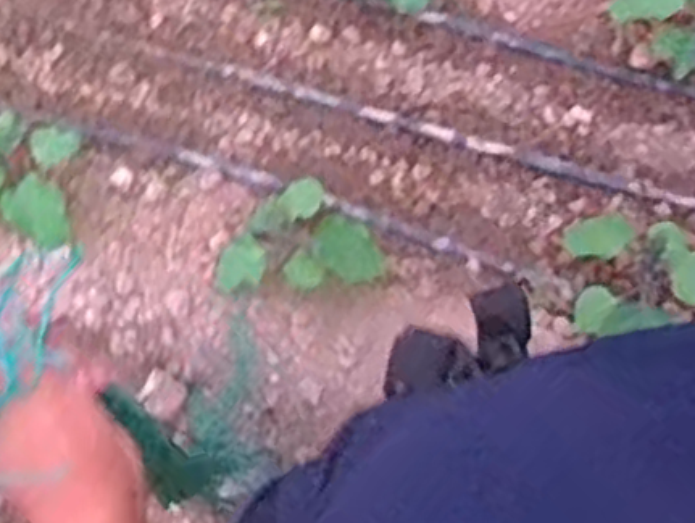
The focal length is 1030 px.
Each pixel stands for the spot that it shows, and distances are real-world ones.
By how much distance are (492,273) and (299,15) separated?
566 mm

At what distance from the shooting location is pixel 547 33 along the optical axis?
182.3 centimetres

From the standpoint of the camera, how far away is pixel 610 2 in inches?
70.66

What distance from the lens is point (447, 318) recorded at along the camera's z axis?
1.676 meters

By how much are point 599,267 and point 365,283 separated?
391mm

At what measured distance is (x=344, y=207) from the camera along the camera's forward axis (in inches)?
65.93

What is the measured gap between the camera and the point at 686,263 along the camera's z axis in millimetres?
1650

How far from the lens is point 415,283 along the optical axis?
5.493 feet

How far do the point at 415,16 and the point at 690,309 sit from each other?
0.675m

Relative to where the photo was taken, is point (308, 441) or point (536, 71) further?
point (536, 71)

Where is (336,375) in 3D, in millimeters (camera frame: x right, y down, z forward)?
(-18, 173, 1583)

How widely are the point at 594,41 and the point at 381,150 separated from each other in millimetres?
428

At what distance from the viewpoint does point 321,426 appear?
5.232 ft

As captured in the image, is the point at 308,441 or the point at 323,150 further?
the point at 323,150

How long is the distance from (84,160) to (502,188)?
0.714 metres

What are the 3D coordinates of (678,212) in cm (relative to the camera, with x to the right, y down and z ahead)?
(54.8, -8.3, 173.7)

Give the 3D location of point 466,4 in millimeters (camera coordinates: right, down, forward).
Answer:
(211, -456, 1811)

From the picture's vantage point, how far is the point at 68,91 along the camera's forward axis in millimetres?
1764

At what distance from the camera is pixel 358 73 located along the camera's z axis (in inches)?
71.22

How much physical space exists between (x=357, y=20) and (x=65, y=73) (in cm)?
52.8
